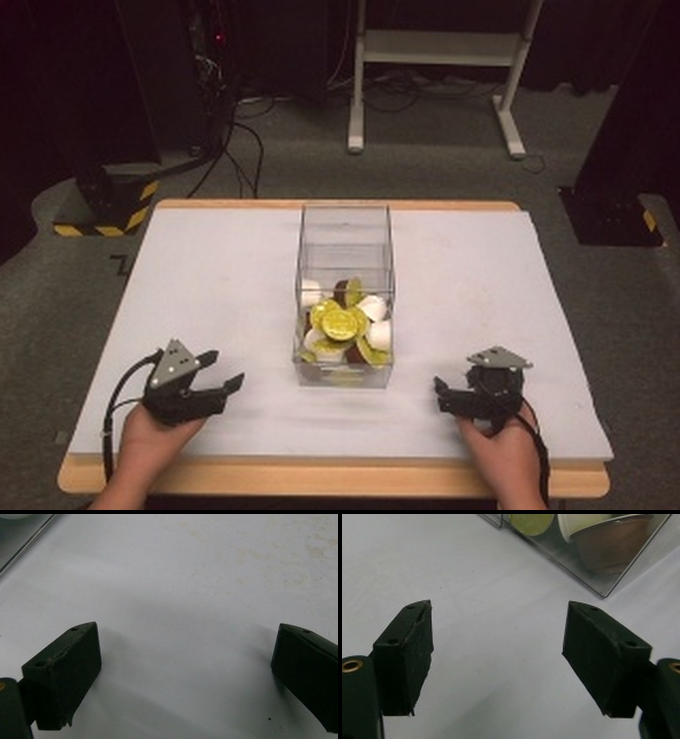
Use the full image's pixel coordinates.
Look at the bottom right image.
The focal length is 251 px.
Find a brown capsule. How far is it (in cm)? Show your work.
Pixel: (612, 538)
Edge pixels: (582, 557), (647, 535)
Apparent size = sqrt((647 - 582)**2 + (557 - 535)**2) = 69 px
Physical size ~ 5.3 cm
Depth = focal length * physical size / apparent size = 251 * 5.3 / 69 = 19.3 cm
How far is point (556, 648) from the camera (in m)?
0.203
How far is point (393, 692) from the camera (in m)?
0.073
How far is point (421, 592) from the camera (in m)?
0.226
